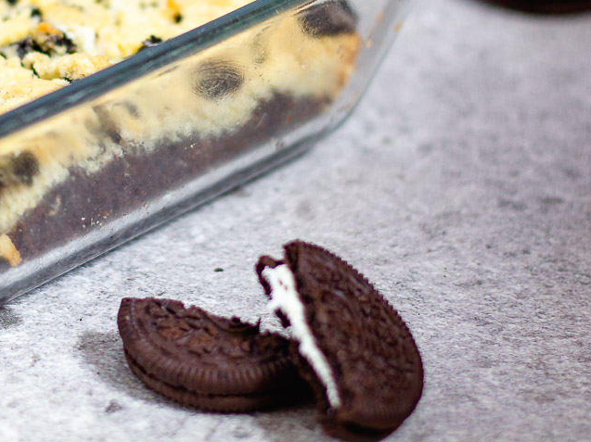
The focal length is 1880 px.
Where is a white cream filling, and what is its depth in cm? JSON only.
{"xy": [300, 325], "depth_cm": 38.5}
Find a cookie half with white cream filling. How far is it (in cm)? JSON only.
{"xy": [344, 336], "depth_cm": 38.4}
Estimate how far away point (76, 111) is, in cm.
39.7
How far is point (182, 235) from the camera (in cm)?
46.1
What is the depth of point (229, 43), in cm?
42.3
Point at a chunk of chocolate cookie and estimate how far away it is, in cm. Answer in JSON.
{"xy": [205, 358], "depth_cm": 39.6}
